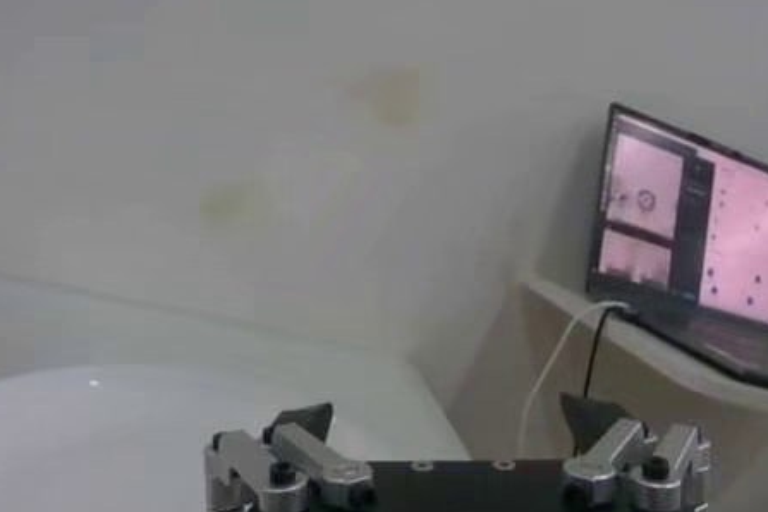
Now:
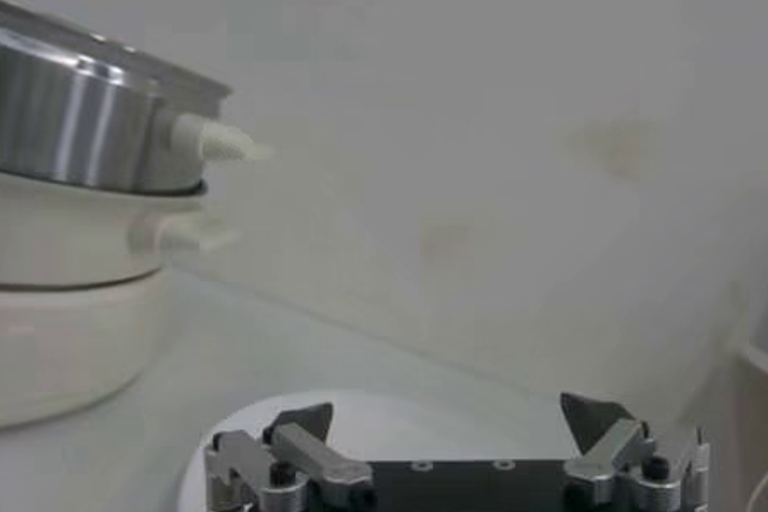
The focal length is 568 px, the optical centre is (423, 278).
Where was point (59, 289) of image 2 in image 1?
out of view
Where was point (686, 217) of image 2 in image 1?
[463, 158]
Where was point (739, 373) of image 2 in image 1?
[526, 300]
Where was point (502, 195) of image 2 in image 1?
[280, 148]
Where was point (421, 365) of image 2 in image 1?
[214, 329]
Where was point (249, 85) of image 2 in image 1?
out of view
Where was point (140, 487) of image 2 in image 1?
out of view
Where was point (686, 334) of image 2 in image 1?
[476, 269]
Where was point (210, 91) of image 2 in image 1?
out of view
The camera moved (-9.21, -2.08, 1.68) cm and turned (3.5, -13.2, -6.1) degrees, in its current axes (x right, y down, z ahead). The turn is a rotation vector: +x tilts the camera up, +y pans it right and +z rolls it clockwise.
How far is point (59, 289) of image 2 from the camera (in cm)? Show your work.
In image 1: out of view, so can't triangulate
Depth by eye ≈ 30.8 cm
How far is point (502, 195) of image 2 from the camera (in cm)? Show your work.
In image 1: (280, 148)
Lens distortion: small
With the camera's turn undone = (280, 148) rotated by (-3.5, 13.2, 6.1) degrees = (427, 180)
Shift in x = 427 − 502 = -75 px
Pixels from centre = 427 − 423 = 4 px
Depth = (focal length × move right − pixels from centre × move ahead) ÷ shift = (568 × (-9.21) − 4 × 1.68) ÷ (-75) = (-5231.28 − 6.72) ÷ (-75) = -5238 ÷ (-75) = 69.8 cm
